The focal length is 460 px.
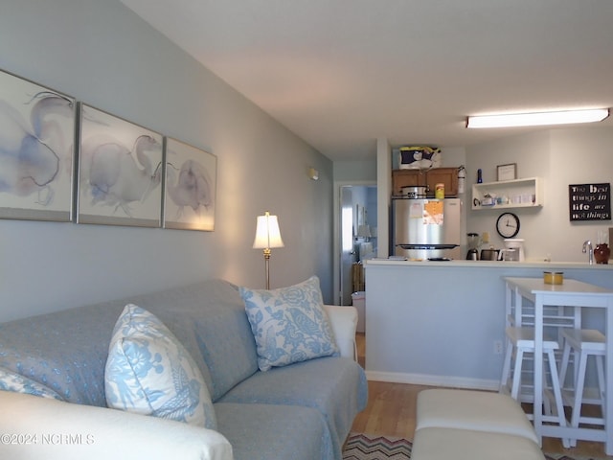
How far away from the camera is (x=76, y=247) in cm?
200

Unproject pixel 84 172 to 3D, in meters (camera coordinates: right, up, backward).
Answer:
(-0.98, 0.26, -2.02)

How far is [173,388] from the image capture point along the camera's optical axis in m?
1.24

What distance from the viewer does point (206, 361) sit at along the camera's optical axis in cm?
204

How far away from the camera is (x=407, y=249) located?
18.6 feet

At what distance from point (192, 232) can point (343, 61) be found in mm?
1502

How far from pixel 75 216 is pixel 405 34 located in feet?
6.60

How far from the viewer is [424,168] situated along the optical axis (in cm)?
576

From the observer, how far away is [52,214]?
186 centimetres

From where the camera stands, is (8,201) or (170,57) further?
(170,57)

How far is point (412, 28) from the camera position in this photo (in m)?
2.56

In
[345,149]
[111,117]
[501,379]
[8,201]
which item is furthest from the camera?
[345,149]

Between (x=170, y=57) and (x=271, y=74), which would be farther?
(x=271, y=74)

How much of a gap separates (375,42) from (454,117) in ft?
6.54

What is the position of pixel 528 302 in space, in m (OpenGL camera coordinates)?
(1.73, -0.57, -3.57)

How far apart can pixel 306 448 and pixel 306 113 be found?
3.28 meters

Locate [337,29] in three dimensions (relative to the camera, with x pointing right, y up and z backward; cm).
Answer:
(17, 113, -256)

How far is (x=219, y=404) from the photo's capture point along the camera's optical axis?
1.92m

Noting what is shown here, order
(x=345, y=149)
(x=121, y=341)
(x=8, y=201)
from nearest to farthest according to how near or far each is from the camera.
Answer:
(x=121, y=341) → (x=8, y=201) → (x=345, y=149)

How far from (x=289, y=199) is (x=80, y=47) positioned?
310 centimetres

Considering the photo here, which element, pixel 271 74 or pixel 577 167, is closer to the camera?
pixel 271 74

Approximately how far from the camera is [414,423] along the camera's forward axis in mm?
2975

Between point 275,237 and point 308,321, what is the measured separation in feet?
3.31
